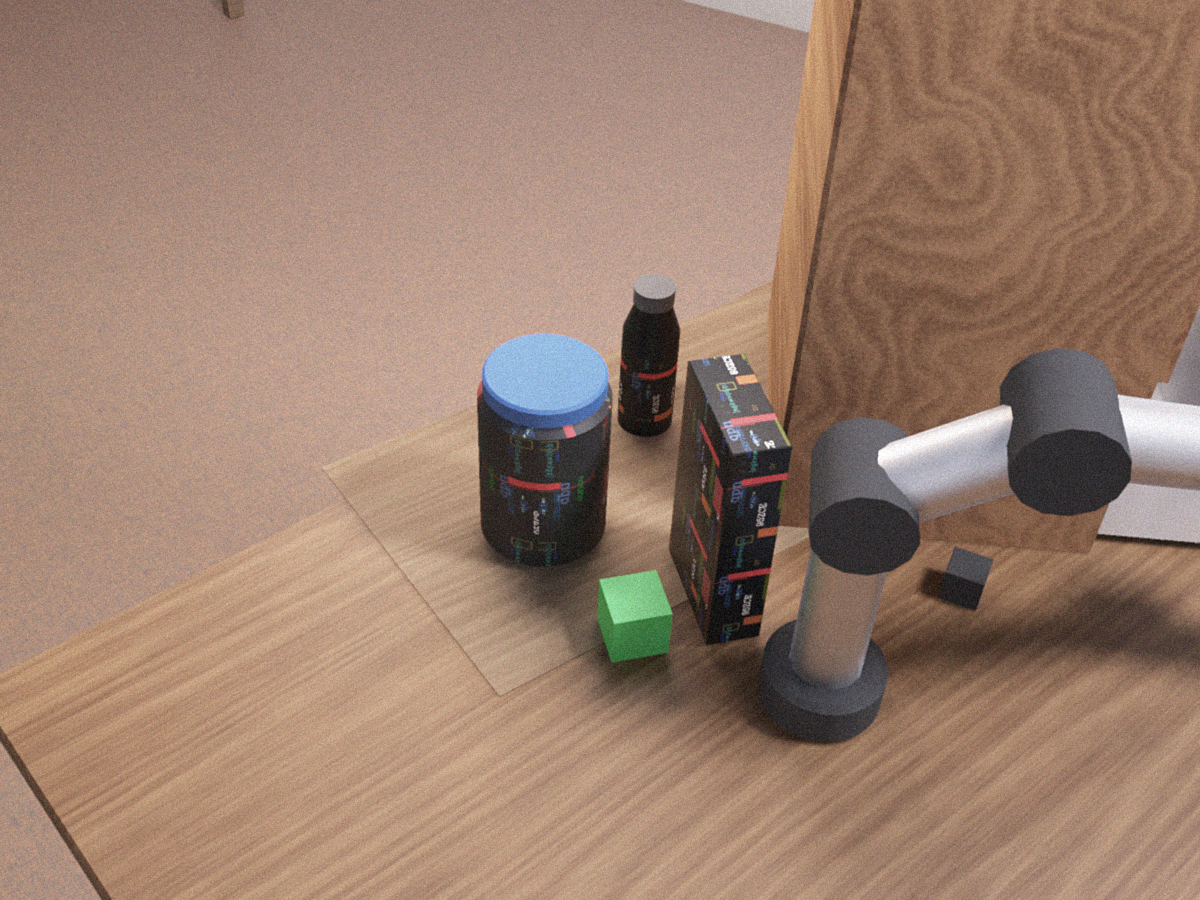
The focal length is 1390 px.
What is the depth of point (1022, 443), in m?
0.686
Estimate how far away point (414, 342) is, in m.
2.467
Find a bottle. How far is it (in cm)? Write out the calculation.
Position in the image: (649, 358)
Edges: (621, 352), (677, 358)
Span in pixels = sqrt((677 - 621)^2 + (358 - 352)^2) = 56 px
Actual span: about 4.1 cm
Depth = focal length * actual span / span in pixels = 1390 * 4.1 / 56 = 101.8 cm
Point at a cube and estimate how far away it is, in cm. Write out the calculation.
Position in the image: (965, 578)
Edges: (956, 603), (973, 552)
Span in pixels = sqrt((973 - 956)^2 + (603 - 552)^2) = 54 px
Actual span: about 3.6 cm
Depth = focal length * actual span / span in pixels = 1390 * 3.6 / 54 = 92.7 cm
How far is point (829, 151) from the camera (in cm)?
79.2
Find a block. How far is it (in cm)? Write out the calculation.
Position in the image: (634, 616)
Edges: (627, 575), (641, 656)
Span in pixels = sqrt((641 - 627)^2 + (656 - 575)^2) = 82 px
Actual span: about 5.3 cm
Depth = focal length * actual span / span in pixels = 1390 * 5.3 / 82 = 89.8 cm
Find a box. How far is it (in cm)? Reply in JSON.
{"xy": [727, 496], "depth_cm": 81.5}
